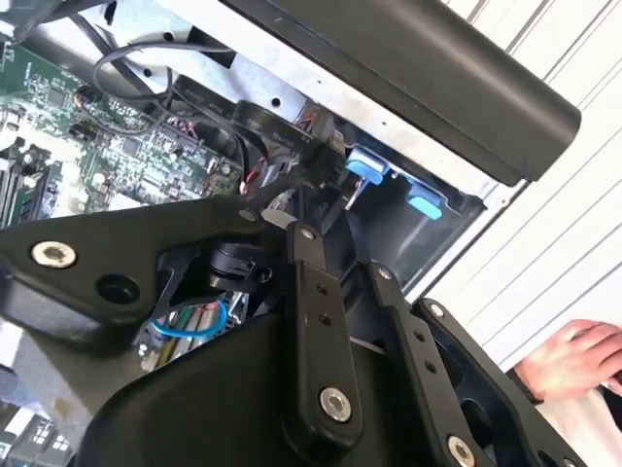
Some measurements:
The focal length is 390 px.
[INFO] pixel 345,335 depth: 8.5 cm
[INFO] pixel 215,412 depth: 6.4 cm
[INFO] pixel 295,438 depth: 6.4 cm
